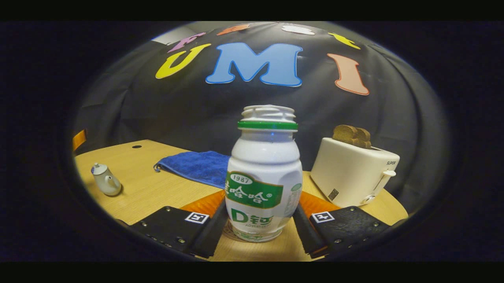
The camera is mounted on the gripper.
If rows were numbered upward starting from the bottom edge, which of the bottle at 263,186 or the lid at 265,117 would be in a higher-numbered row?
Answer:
the lid
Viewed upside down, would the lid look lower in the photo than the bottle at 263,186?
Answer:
yes
